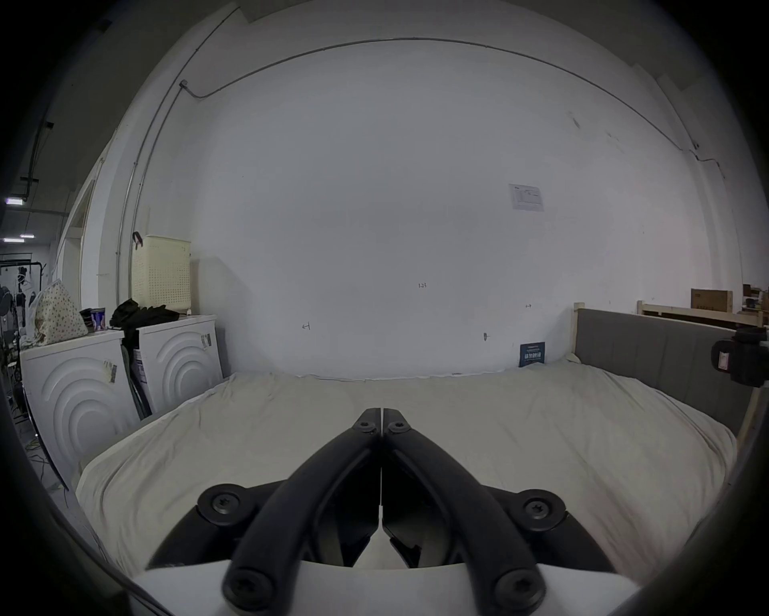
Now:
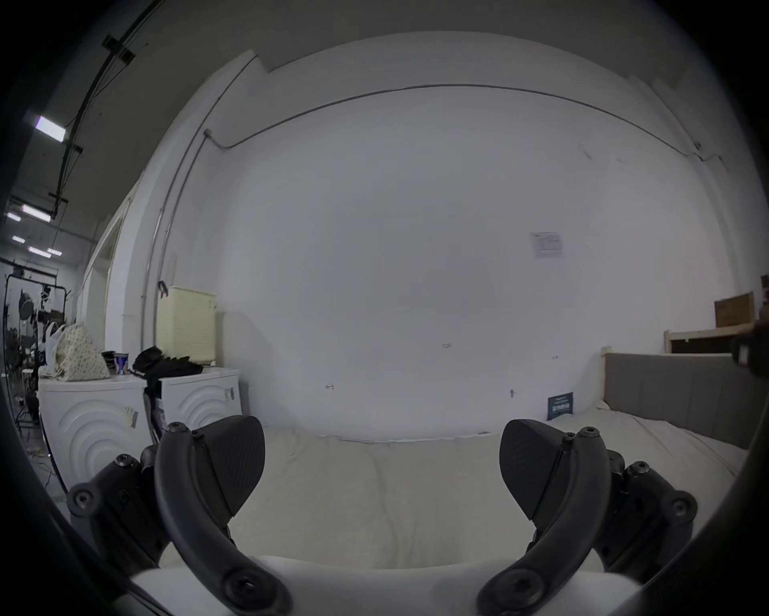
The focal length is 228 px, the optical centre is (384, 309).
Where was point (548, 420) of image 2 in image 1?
[520, 367]
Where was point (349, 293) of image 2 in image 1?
[325, 231]
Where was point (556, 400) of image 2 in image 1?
[528, 347]
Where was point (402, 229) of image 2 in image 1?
[382, 170]
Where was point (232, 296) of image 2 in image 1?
[207, 242]
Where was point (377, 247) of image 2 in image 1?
[356, 187]
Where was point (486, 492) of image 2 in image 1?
[461, 424]
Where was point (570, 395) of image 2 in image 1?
[541, 344]
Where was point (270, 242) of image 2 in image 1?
[247, 184]
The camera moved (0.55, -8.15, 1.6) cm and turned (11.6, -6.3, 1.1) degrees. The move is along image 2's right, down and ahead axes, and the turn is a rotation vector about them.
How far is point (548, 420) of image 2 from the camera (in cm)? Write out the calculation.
In image 1: (520, 367)
Lens distortion: too large to triangulate
Depth by eye ≈ 94.3 cm
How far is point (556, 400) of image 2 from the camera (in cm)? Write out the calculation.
In image 1: (528, 347)
Lens distortion: too large to triangulate
Depth by eye ≈ 95.7 cm
